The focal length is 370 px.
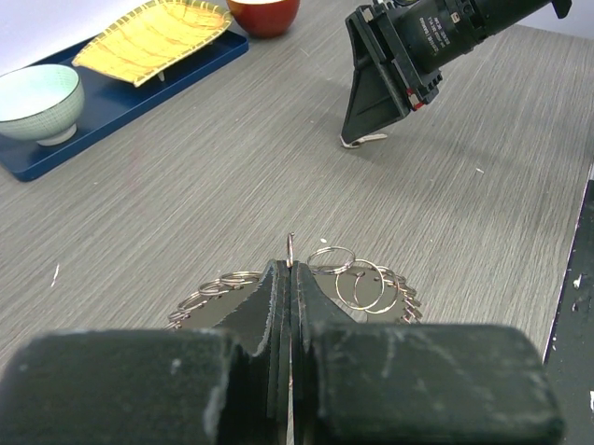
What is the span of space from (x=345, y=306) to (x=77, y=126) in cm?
39.1

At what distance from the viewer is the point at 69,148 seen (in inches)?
16.17

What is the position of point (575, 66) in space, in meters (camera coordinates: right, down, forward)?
(0.376, -0.210, 0.490)

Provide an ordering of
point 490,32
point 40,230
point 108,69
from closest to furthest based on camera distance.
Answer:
point 490,32
point 40,230
point 108,69

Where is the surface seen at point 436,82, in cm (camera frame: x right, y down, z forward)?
(12.8, -12.9, 33.5)

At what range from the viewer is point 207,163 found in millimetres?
401

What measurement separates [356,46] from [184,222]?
0.738 feet

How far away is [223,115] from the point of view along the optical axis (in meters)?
0.453

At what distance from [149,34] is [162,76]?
0.412 feet

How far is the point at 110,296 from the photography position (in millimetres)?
307

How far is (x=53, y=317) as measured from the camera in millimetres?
297

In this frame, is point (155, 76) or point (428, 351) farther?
point (155, 76)

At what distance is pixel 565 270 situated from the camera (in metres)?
0.303

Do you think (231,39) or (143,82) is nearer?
(143,82)

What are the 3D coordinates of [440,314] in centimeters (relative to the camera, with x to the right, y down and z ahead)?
(11.2, 7.2, 28.4)

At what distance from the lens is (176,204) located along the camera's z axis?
0.366 m

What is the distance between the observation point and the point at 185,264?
1.059ft

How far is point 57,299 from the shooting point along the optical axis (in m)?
0.306

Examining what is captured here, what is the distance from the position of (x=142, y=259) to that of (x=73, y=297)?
6.2 cm

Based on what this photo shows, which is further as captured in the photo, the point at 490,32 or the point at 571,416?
the point at 490,32

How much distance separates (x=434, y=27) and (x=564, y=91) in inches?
11.10

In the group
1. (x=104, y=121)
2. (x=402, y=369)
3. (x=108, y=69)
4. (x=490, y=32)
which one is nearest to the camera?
(x=402, y=369)

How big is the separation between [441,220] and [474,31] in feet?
0.516
